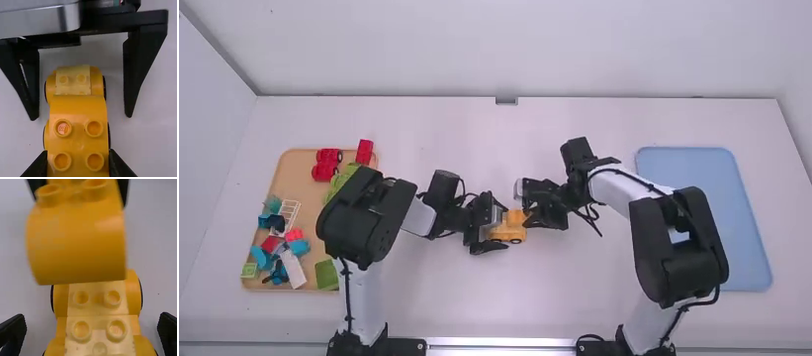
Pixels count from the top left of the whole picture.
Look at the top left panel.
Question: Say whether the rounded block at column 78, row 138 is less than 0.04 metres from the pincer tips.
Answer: yes

